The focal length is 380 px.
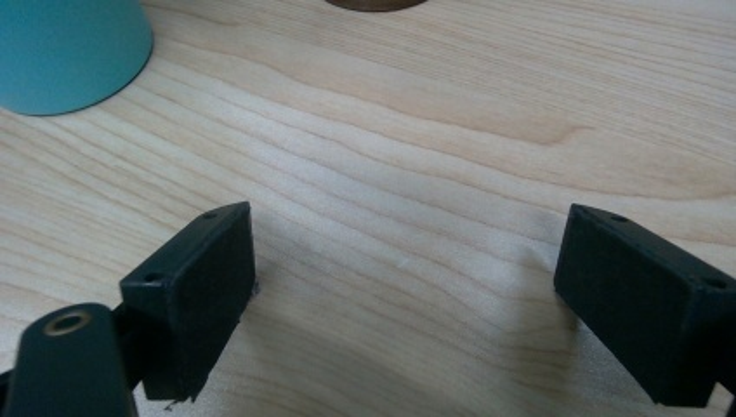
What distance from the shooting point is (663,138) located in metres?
0.122

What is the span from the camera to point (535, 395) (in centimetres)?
8.8

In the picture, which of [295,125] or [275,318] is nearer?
[275,318]

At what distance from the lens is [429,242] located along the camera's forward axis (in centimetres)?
10.6

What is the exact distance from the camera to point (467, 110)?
0.421ft

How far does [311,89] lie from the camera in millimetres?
133

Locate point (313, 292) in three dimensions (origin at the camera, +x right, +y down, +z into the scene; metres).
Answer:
(-0.014, 0.022, 0.100)

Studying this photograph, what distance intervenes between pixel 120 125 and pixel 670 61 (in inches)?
7.77

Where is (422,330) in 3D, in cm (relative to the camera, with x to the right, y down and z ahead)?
(1.4, 3.1, 9.5)

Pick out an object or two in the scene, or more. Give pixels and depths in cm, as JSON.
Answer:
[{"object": "teal cup", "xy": [70, 52], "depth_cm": 11.5}]

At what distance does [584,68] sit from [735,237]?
0.071 meters

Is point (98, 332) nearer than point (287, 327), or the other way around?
point (98, 332)

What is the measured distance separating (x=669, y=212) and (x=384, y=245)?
0.084 m

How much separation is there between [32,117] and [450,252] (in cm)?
14.7

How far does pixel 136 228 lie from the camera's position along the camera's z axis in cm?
10.9

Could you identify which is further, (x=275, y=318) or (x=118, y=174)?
(x=118, y=174)

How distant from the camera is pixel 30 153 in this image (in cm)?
12.1

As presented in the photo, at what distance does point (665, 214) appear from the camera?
0.359 feet
